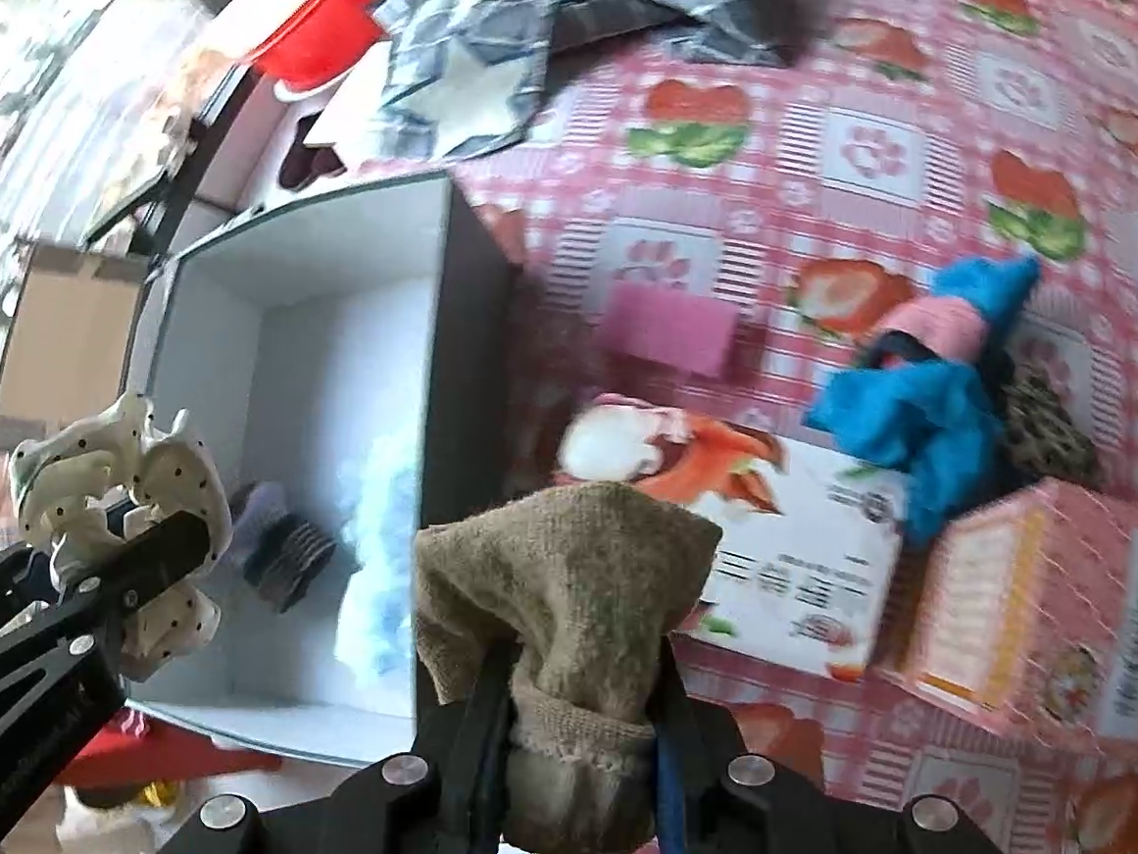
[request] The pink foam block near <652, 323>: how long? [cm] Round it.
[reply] About 7cm
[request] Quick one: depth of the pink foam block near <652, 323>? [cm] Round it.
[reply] About 31cm
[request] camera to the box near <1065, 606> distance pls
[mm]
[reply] About 128mm
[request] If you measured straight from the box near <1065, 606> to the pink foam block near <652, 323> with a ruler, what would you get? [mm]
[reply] About 238mm
